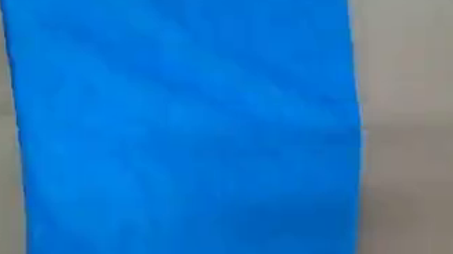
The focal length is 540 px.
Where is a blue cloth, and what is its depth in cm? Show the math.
Location: (189, 116)
Edge pixels: (20, 130), (359, 130)
Size in the image = 359 - 20 = 339 px
True size ≈ 38.2 cm
Distance from the camera = focal length * true size / size in the image = 540 * 38.2 / 339 = 60.8 cm
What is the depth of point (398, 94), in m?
0.596
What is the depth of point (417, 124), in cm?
60.4
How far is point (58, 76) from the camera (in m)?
0.585
